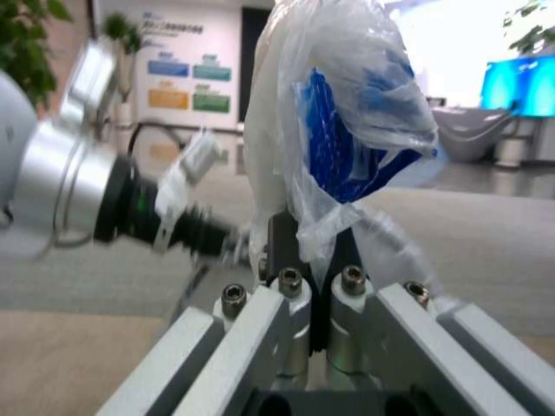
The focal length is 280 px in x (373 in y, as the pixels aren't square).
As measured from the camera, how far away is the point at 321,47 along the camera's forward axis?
0.12m

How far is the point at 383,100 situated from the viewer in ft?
0.39

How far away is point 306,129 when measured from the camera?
12.0 centimetres

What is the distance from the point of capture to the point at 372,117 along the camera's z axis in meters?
0.12

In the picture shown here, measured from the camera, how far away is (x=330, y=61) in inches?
4.81

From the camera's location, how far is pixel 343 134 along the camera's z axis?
122mm

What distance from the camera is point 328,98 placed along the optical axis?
0.12 m

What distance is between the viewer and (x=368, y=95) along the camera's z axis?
0.12 meters

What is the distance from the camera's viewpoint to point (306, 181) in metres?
0.12
